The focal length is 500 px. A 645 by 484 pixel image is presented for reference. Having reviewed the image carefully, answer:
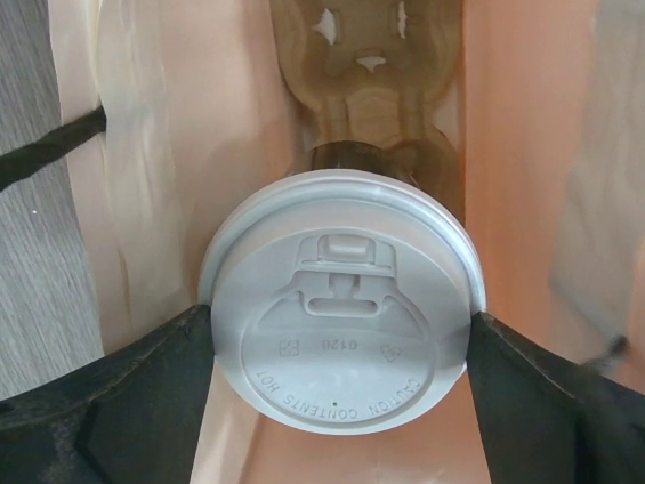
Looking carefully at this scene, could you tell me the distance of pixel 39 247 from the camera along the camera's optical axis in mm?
279

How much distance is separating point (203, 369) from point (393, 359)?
0.175 ft

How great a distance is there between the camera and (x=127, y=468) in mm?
89

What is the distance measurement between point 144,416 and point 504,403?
0.249ft

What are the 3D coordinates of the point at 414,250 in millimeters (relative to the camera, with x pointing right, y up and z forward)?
(24, -2, 126)

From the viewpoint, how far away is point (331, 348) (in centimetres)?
14.2

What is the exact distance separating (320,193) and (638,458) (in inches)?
3.72

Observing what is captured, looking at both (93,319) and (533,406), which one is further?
(93,319)

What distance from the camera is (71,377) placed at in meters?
0.093

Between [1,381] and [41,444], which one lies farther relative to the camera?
[1,381]

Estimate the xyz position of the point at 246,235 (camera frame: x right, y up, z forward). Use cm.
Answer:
(-2.0, 0.2, 13.5)

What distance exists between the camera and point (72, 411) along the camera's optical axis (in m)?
0.074

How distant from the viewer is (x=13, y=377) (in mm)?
288

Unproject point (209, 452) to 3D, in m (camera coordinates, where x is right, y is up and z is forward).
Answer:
(-0.036, -0.068, 0.159)

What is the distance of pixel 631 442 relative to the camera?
5.8 cm

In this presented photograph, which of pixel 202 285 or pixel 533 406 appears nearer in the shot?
pixel 533 406

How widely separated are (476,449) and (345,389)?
53 millimetres

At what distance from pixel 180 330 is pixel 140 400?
1.10 inches

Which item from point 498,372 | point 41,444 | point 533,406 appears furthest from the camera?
point 498,372

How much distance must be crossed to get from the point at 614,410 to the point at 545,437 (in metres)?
0.019

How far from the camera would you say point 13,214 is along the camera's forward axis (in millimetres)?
269

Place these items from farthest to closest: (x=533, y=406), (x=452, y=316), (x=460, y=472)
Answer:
1. (x=460, y=472)
2. (x=452, y=316)
3. (x=533, y=406)

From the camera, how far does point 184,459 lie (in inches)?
4.66
